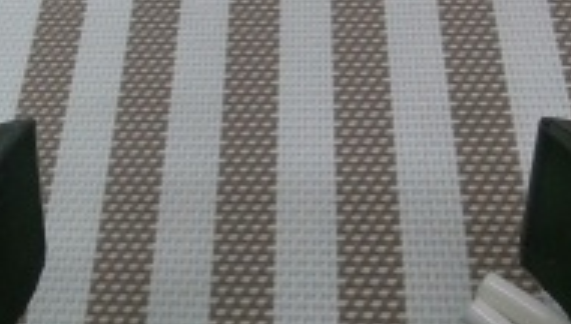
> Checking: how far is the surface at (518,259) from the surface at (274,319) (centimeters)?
That's roughly 4.3cm.
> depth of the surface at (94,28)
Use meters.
Somewhere near 0.145m.
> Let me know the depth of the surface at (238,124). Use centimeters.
Roughly 13.2cm.
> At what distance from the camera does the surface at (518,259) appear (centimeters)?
11.8cm.
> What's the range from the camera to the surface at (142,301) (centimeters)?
Around 11.8cm.
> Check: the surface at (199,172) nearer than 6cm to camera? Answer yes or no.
no
